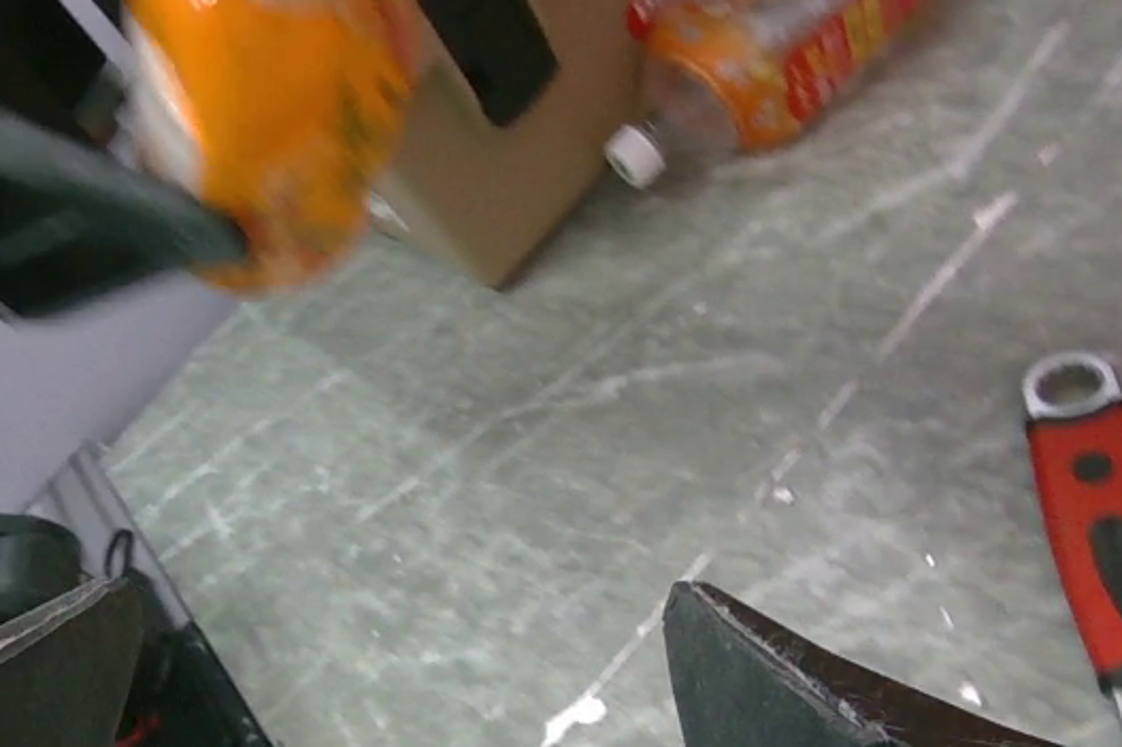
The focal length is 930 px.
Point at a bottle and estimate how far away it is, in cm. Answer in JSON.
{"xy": [273, 86], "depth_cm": 19.4}
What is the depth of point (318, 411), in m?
0.633
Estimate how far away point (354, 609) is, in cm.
51.2
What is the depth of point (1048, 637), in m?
0.316
